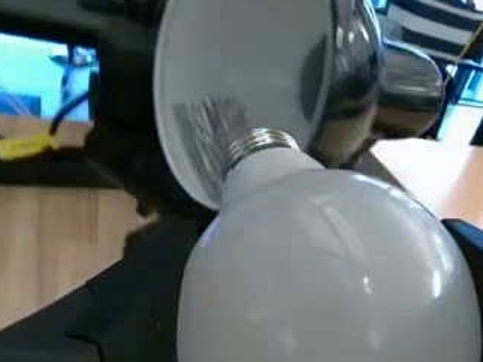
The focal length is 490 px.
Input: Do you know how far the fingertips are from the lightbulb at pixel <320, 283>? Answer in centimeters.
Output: Roughly 3.7cm
